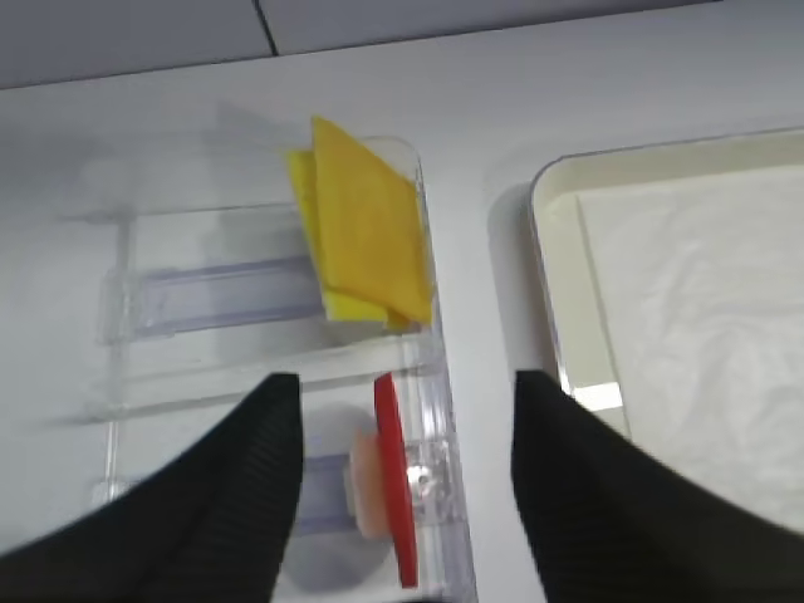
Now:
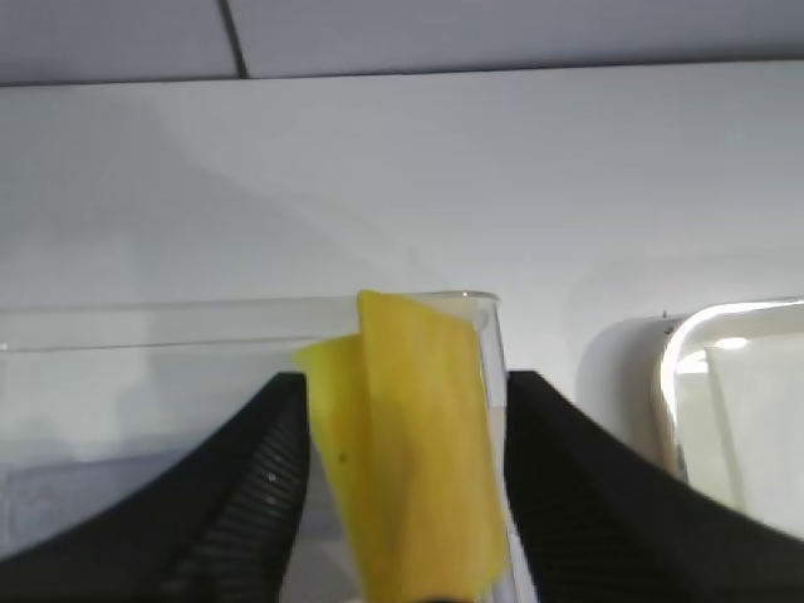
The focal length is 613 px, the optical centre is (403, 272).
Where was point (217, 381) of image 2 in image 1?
[265, 228]
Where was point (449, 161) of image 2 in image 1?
[409, 93]
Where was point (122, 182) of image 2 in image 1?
[209, 121]
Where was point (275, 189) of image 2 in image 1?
[300, 118]
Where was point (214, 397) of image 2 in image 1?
[262, 237]
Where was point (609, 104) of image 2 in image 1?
[519, 50]
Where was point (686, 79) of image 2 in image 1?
[574, 29]
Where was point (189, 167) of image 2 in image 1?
[248, 110]
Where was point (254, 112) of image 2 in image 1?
[287, 75]
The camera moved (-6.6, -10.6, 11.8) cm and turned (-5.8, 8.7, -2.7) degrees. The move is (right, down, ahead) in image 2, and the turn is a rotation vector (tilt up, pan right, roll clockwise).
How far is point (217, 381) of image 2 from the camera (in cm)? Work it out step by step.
Same point in image 1: (265, 228)
Lens distortion: small
Without the rotation = (265, 228) rotated by (5.8, -8.7, 2.7) degrees = (164, 152)
Shift in y = 152 - 381 = -229 px
Pixels from centre = 152 - 272 = -120 px
Depth = (focal length * move down - pixels from centre * move ahead) / shift = (613 * (-10.6) - (-120) * 11.8) / (-229) = (-6497.8 - (-1416)) / (-229) = -5081.8 / (-229) = 22.2 cm
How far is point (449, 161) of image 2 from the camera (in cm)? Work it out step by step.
Same point in image 1: (409, 93)
Lens distortion: small
Without the rotation = (409, 93) rotated by (5.8, -8.7, 2.7) degrees = (324, 20)
Shift in y = 20 - 161 = -141 px
Pixels from centre = 20 - 272 = -252 px
Depth = (focal length * move down - pixels from centre * move ahead) / shift = (613 * (-10.6) - (-252) * 11.8) / (-141) = (-6497.8 - (-2973.6)) / (-141) = -3524.2 / (-141) = 25.0 cm
